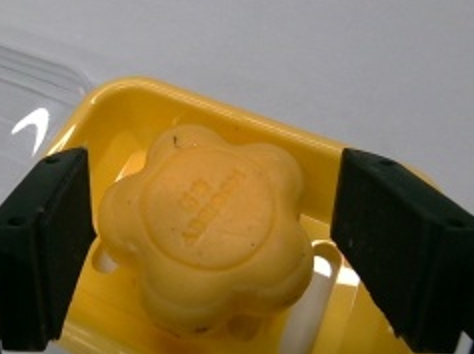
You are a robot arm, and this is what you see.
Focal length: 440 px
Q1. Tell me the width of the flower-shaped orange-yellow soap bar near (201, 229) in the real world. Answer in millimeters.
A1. 57 mm

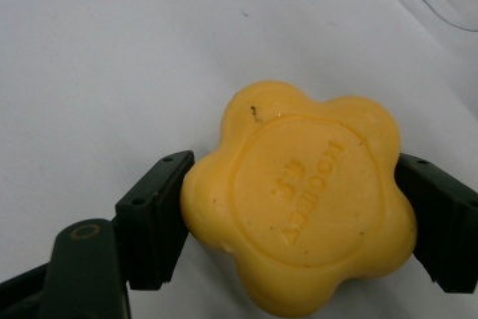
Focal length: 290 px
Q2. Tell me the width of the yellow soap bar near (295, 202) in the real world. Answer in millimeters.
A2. 54 mm

